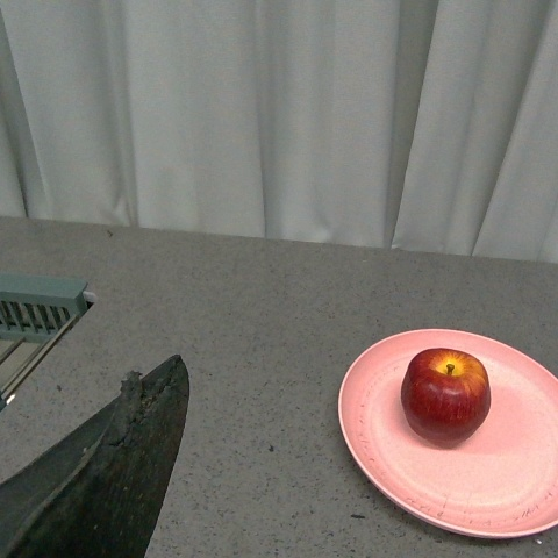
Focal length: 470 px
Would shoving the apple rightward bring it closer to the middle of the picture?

No

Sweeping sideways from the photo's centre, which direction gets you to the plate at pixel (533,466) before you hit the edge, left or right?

Right

